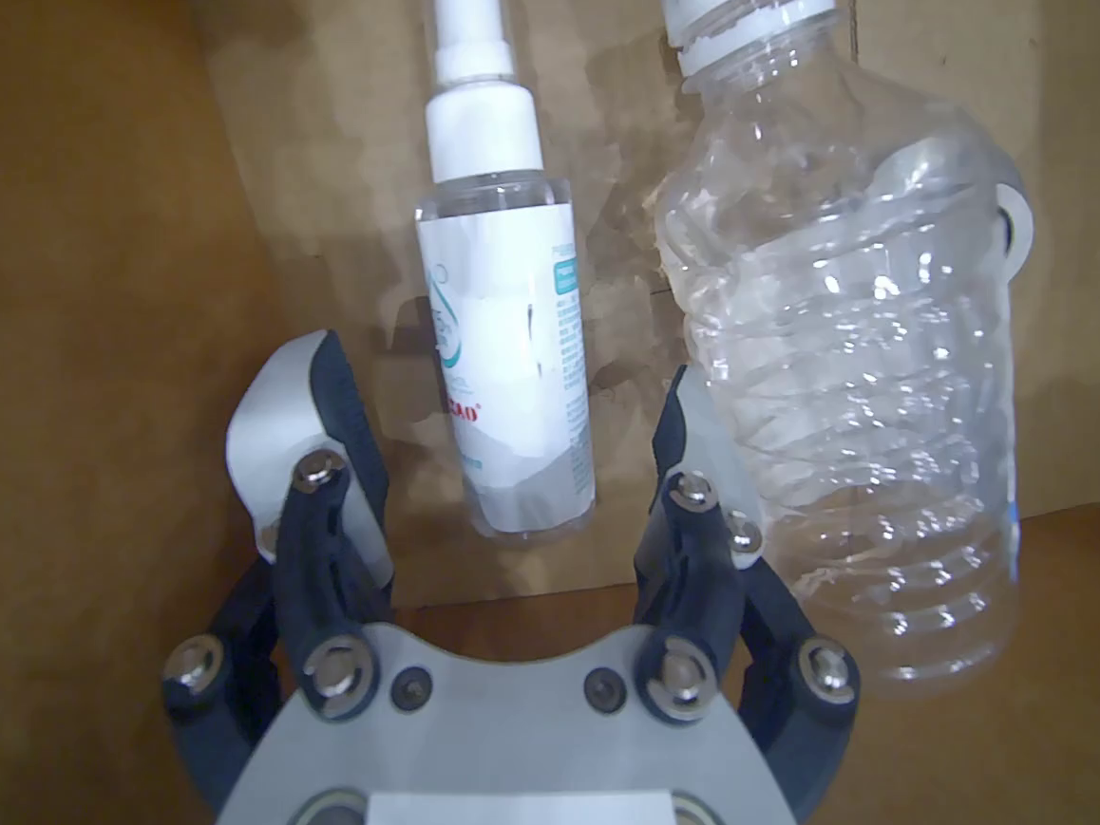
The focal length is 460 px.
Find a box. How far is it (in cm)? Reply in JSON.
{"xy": [63, 241], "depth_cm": 7.7}
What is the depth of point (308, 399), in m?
0.088
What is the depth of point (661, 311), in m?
0.139
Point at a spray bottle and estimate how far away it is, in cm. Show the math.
Position in the image: (505, 322)
Edge pixels: (422, 259), (574, 235)
Apparent size = √((574 - 422)² + (259 - 235)²) = 154 px
Physical size ≈ 3.5 cm
Depth = focal length · physical size / apparent size = 460 · 3.5 / 154 = 10.5 cm
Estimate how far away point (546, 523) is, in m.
0.117
